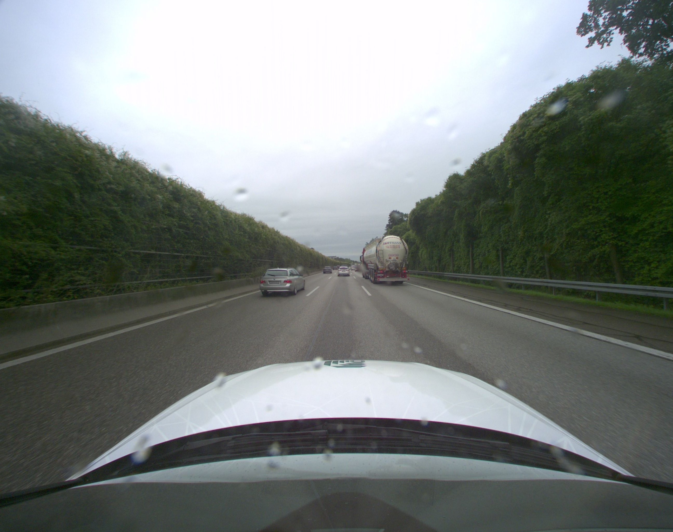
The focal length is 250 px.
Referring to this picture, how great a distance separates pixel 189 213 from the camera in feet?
34.8

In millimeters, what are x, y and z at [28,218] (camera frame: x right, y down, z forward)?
(-6542, -953, 5266)

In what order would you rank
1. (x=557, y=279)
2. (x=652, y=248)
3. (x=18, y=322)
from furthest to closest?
(x=557, y=279)
(x=652, y=248)
(x=18, y=322)

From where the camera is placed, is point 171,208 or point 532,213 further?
point 532,213

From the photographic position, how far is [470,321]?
665 cm

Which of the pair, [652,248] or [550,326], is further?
[652,248]

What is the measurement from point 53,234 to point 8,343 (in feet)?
8.10

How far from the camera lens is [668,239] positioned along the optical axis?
882 cm

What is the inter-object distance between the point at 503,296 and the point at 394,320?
26.3ft

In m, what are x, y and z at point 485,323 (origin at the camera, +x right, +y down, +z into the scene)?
(3.70, 1.48, 6.43)

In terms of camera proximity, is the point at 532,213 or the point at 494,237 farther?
the point at 494,237

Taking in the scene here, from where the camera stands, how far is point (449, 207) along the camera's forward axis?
75.3 ft

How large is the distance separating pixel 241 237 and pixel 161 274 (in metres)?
6.36

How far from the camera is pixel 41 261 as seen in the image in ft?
18.3

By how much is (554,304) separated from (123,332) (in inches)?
532

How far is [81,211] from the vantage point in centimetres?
620

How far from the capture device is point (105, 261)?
6.89m

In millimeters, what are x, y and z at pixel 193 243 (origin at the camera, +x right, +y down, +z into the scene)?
(-6522, -914, 11124)

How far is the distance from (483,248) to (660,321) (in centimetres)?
1483

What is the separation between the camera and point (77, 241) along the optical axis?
6.38m

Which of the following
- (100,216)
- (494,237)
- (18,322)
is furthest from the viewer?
(494,237)

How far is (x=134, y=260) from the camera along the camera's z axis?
7942 millimetres

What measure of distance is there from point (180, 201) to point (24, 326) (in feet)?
21.5
